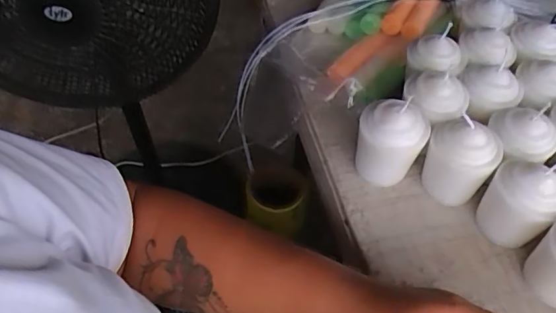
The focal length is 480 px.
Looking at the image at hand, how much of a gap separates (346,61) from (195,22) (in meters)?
0.337

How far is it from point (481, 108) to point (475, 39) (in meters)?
0.086

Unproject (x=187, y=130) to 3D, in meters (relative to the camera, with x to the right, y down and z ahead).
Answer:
(-0.272, -0.079, 1.448)

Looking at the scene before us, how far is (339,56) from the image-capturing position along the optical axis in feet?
1.737

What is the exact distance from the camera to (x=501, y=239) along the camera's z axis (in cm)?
39.9

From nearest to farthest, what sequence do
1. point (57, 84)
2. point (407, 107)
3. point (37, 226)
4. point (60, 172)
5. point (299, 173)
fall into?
point (37, 226) → point (60, 172) → point (407, 107) → point (299, 173) → point (57, 84)

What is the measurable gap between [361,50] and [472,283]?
0.266m

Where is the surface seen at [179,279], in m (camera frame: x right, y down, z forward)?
(-0.076, 0.095, 0.372)

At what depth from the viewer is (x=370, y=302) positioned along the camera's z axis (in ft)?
1.062

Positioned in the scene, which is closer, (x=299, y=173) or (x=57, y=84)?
(x=299, y=173)

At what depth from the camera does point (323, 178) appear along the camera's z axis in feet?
1.557

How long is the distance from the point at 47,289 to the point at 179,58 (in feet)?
2.116

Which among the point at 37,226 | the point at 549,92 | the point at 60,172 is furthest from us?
the point at 549,92

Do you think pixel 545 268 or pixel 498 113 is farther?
pixel 498 113

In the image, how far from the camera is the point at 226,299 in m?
0.367

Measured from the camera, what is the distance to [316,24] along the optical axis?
558 mm

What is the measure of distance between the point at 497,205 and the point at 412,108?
0.344 ft

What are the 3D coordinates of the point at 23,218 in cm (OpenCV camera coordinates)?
(-13.8, 3.4, 26.1)

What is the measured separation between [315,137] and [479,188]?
0.514 ft

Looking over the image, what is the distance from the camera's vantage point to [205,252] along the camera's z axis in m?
0.369

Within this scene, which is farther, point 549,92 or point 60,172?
point 549,92

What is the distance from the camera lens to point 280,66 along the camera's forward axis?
1.707 ft

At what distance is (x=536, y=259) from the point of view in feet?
1.210
